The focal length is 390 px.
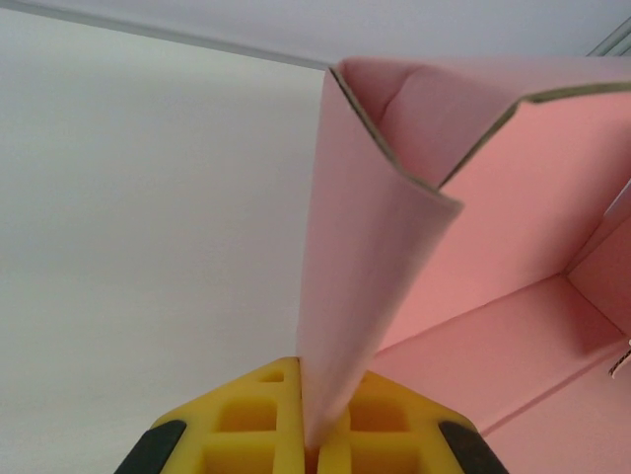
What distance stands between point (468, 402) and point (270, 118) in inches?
14.94

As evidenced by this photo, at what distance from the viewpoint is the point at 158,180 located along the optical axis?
35.8cm

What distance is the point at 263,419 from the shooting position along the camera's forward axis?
72 mm

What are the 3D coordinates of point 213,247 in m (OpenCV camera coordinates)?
(-0.089, 0.009, 0.347)

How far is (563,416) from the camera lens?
0.144m

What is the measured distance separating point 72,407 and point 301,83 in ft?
1.373

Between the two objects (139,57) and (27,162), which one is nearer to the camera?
(27,162)

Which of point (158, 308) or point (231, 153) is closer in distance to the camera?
point (158, 308)

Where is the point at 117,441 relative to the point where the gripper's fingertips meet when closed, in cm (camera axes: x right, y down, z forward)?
(-13.2, 10.2, 16.3)

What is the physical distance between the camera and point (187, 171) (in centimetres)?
37.4

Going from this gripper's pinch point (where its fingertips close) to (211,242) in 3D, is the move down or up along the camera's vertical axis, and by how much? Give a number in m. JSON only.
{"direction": "up", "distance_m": 0.030}

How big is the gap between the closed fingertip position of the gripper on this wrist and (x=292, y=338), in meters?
0.249

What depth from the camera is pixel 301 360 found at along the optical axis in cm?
8.2

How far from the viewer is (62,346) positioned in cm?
27.0

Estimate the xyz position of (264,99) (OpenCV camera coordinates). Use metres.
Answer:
(-0.057, -0.163, 0.458)

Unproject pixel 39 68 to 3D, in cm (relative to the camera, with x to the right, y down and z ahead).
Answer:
(-25.9, -16.0, 36.4)

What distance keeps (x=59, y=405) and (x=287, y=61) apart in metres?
0.451

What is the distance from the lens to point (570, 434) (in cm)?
13.9

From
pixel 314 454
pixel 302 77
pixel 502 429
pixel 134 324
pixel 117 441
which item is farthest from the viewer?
pixel 302 77

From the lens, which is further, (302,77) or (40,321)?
(302,77)

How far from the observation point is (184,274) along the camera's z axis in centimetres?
32.6

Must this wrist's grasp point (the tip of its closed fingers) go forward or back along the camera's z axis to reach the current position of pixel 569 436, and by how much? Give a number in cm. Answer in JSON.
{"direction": "forward", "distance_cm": 4.6}

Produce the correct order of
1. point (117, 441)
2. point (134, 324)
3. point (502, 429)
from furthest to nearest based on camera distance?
point (134, 324), point (117, 441), point (502, 429)

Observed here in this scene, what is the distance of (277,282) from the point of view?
0.354 meters

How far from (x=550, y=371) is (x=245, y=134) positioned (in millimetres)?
357

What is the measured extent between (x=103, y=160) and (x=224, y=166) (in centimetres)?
11.0
